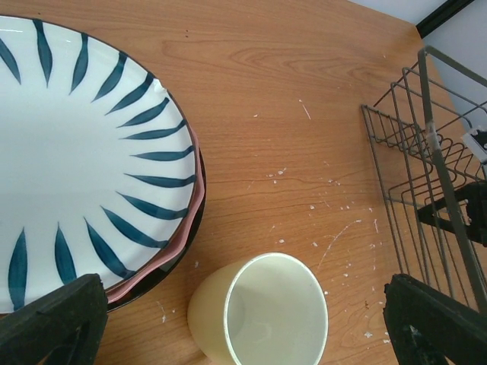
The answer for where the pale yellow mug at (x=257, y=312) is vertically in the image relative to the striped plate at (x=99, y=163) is down.
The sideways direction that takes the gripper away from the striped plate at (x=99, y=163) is right.
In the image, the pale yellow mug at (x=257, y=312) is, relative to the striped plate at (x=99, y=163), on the right.
